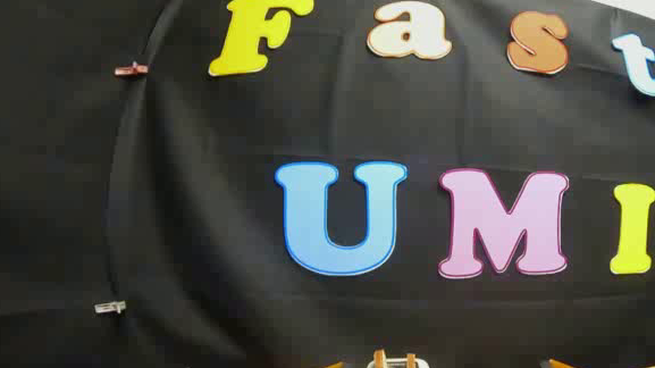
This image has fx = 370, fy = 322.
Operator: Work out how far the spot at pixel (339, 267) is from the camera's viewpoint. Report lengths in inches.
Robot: around 34.6 inches
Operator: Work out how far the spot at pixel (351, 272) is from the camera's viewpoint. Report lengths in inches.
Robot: around 34.4 inches
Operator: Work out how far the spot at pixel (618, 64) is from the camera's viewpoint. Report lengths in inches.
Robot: around 34.6 inches
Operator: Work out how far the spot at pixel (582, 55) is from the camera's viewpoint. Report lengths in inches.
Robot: around 35.3 inches
